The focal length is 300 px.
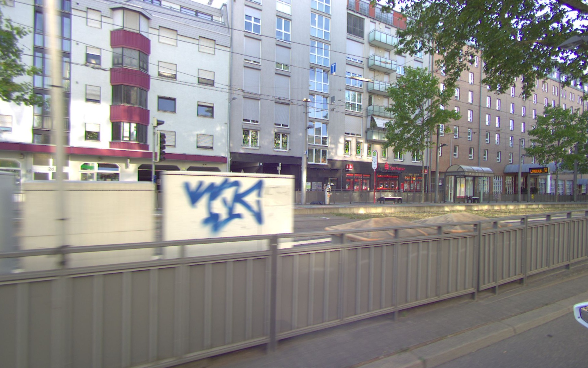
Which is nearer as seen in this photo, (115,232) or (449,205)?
(115,232)

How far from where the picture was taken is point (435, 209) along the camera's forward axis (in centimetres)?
2050

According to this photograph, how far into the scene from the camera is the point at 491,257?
13.2 feet

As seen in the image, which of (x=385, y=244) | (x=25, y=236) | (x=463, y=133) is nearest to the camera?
(x=25, y=236)

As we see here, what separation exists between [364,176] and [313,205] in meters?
20.5

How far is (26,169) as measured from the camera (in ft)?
69.3

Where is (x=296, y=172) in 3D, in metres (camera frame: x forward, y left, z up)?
(32.53, -0.01, 1.38)

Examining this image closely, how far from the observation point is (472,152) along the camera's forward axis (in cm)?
4741

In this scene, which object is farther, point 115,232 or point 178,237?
point 178,237

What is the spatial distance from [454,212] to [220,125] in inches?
799

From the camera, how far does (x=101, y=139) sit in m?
23.2

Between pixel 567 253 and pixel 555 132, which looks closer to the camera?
pixel 567 253

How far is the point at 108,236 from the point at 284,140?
33627 mm

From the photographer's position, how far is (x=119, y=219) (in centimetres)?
219

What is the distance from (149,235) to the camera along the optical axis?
2.26m

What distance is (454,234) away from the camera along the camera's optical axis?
4177 mm

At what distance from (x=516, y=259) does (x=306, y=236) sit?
5922 millimetres

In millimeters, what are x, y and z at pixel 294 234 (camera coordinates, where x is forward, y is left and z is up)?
(2741, 19, -418)

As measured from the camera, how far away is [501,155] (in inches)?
2029

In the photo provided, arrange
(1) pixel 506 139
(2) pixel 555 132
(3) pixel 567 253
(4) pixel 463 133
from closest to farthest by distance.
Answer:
(3) pixel 567 253
(2) pixel 555 132
(4) pixel 463 133
(1) pixel 506 139

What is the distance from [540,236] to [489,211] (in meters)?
18.0

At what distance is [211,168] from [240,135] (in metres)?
4.76

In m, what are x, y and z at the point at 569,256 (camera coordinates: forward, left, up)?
(5.17, -4.69, -1.16)
